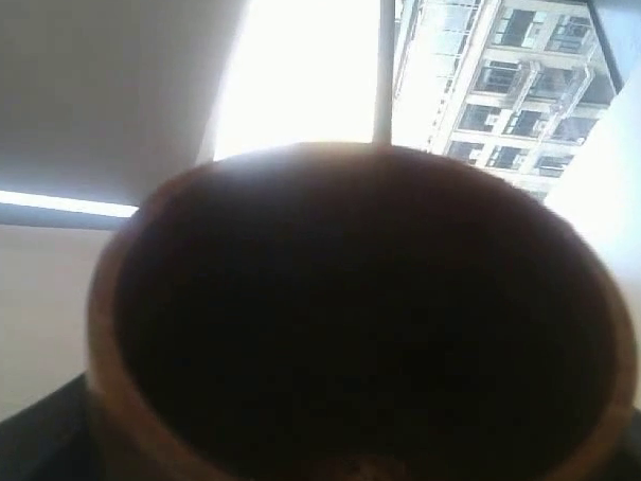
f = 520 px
1. Estimate how far from the lens the wooden cup at (358, 324) is. [meters] Answer in a sentence.
I'd estimate 0.121 meters.
2. From the camera's point of view, is the spot at pixel (490, 11) or the spot at pixel (126, 149) farther away? Tell me briefly.
Looks like the spot at pixel (490, 11).
3. Range to the spot at pixel (224, 134)? [meters] Answer in a sentence.
Its depth is about 1.237 meters.
4. how far apart the wooden cup at (358, 324) and the spot at pixel (141, 130)
[meters] Tell me briefly.
1.062 meters
5. Going by depth from the camera, is the spot at pixel (141, 130) the nearer one relative to the spot at pixel (15, 36)?
No.
6. What is the distance between the camera and the spot at pixel (146, 28)? [meters] Tell me briefly.
Looks like 1.106 meters.
7. What's the depth of the spot at pixel (52, 119) in this frame? [meters] Tell me briefly.
Depth: 1.020 meters.
